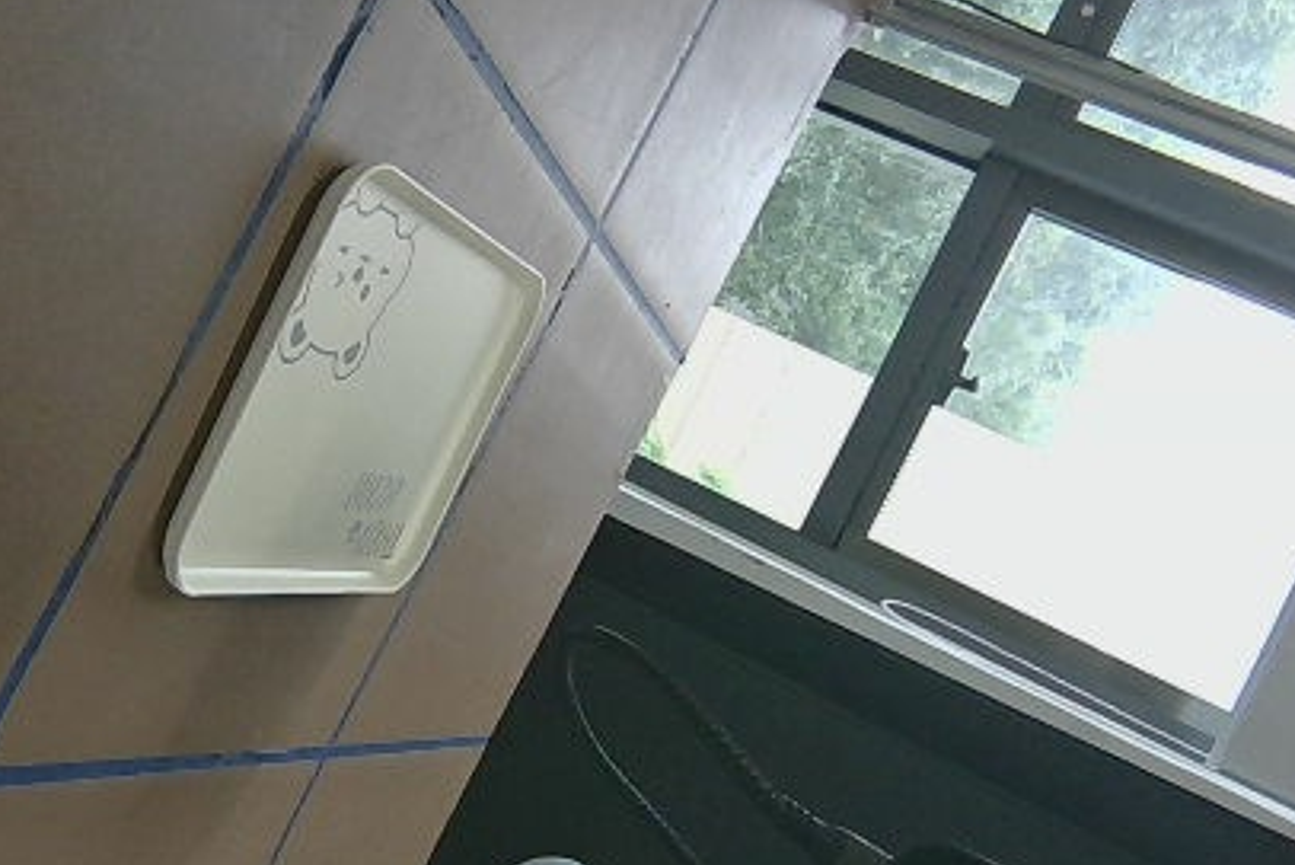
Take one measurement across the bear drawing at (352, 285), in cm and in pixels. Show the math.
Physical size ≈ 7.8 cm
Opposite edges: (320, 352), (389, 208)
Apparent size = √((389 - 320)² + (352 - 208)²) = 160 px
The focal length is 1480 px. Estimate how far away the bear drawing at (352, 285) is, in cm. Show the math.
Distance from the camera = focal length × physical size / apparent size = 1480 × 7.8 / 160 = 72.2 cm
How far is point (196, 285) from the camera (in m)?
0.605
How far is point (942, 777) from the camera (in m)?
2.081
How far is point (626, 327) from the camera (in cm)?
117.7
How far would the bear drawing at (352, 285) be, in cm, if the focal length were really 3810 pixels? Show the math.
Distance from the camera = focal length × physical size / apparent size = 3810 × 7.8 / 160 = 185.7 cm
